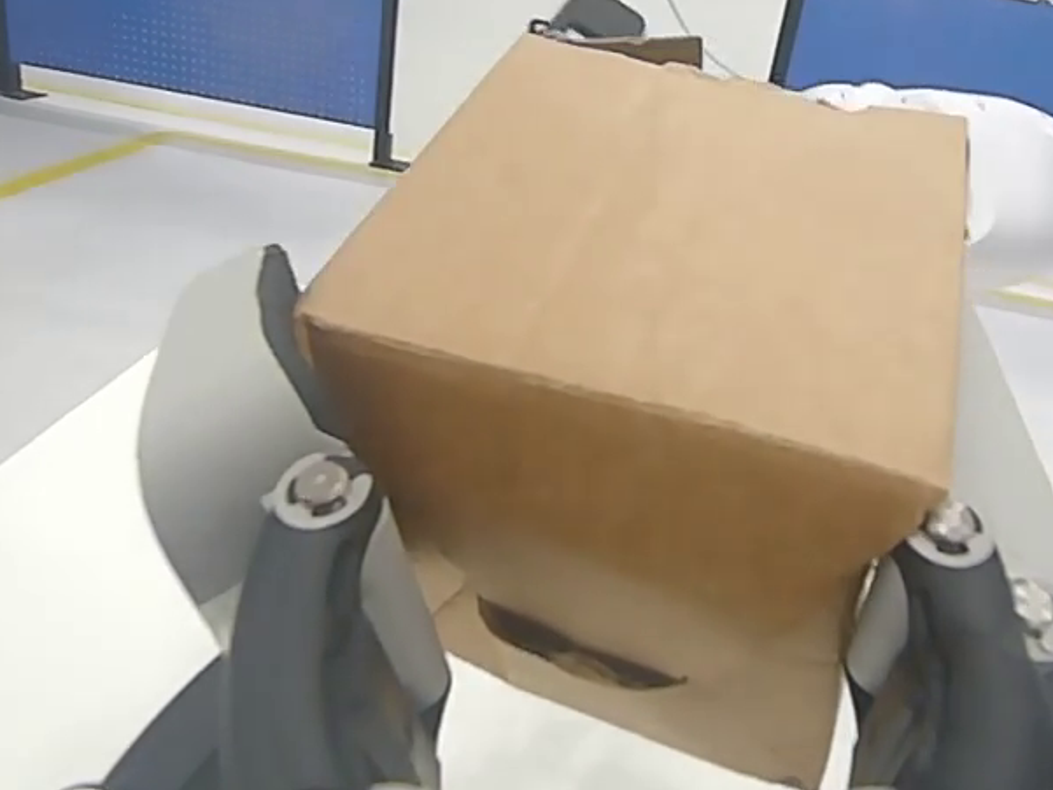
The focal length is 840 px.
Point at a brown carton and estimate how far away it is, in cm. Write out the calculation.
Pixel: (640, 347)
Edge pixels: (341, 249), (947, 484)
Size in the image = √((947 - 341)² + (484 - 249)²) = 650 px
Physical size ≈ 7.4 cm
Depth = focal length × physical size / size in the image = 840 × 7.4 / 650 = 9.6 cm
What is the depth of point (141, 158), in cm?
288.2
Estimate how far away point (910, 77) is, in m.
3.04
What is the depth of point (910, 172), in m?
0.12
